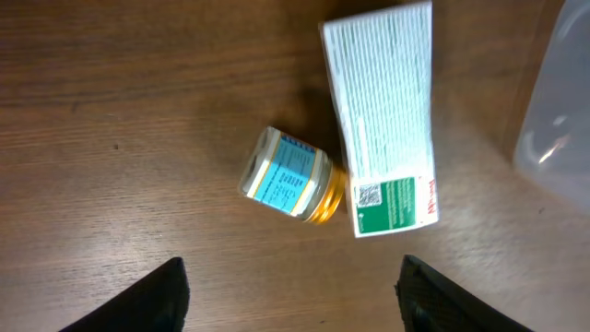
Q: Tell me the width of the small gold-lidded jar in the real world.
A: 38 millimetres.
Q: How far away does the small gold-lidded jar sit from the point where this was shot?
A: 153 millimetres.
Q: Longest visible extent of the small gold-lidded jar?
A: 56 millimetres.
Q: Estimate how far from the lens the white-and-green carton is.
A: 142 millimetres.
